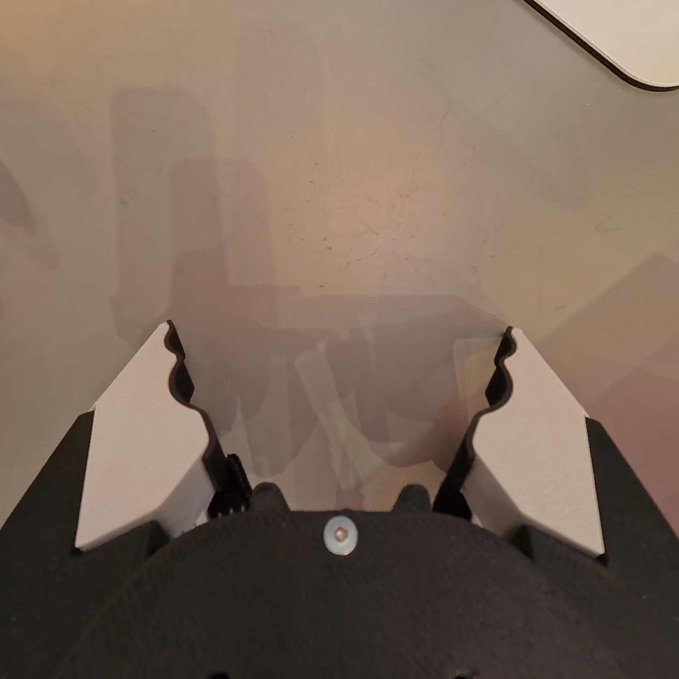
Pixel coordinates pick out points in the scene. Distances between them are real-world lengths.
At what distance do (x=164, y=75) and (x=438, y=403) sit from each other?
23.5 centimetres

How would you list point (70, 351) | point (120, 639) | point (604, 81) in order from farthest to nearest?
point (604, 81) > point (70, 351) > point (120, 639)

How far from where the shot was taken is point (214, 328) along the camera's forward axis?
0.459 feet

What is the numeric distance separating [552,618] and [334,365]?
106mm

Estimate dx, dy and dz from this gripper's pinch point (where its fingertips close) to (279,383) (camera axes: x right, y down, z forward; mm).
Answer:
(-29, 36, -17)

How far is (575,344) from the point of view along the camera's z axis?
0.457ft

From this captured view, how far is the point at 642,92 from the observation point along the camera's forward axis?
0.163 metres

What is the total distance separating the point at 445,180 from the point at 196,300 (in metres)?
0.145

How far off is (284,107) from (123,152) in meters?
0.092

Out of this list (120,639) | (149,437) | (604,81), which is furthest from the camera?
(604,81)

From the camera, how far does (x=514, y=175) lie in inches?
6.08

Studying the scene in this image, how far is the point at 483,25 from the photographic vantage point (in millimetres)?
170

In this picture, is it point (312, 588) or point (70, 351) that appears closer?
point (312, 588)

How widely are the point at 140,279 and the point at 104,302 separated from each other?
21 millimetres

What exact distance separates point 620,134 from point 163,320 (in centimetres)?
26.5

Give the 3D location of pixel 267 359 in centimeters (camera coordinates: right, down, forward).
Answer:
(-3.5, 1.0, 13.8)

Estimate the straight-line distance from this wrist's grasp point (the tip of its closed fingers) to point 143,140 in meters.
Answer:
0.144

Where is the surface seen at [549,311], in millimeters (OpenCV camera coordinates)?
(105, -14, 142)

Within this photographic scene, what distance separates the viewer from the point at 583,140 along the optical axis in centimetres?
15.8

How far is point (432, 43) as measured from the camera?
16.8cm

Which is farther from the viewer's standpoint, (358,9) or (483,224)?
(358,9)

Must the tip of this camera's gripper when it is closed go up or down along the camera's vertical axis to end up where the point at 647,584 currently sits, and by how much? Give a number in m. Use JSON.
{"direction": "down", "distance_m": 0.056}

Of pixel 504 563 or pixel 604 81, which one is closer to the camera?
pixel 504 563

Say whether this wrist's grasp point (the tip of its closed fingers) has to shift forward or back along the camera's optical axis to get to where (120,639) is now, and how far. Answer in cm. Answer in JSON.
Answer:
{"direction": "back", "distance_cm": 11.4}

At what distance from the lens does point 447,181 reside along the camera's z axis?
0.504 feet

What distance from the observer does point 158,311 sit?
0.141m

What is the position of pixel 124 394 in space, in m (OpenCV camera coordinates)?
(-0.062, 0.016, 0.083)
